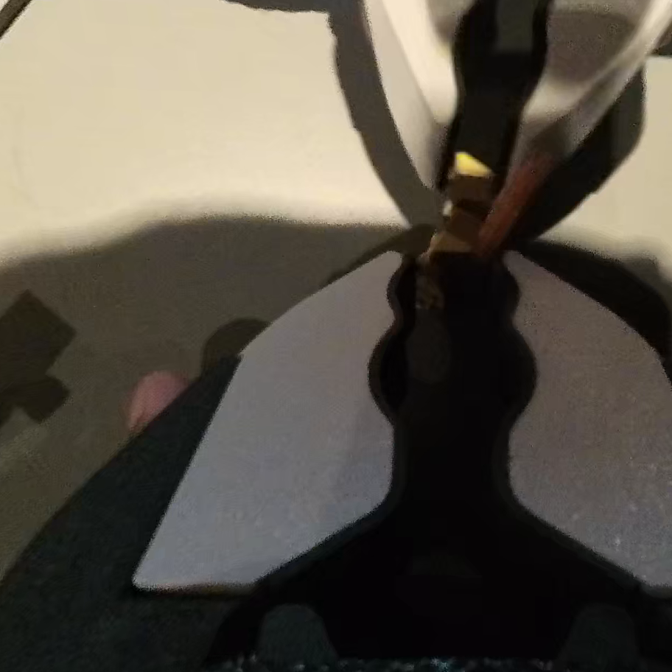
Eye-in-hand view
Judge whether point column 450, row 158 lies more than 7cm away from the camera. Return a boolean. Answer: true
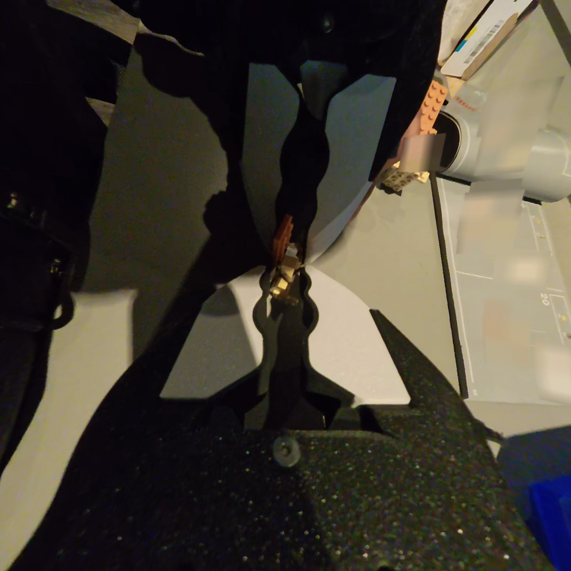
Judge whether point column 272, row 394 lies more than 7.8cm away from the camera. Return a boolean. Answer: true
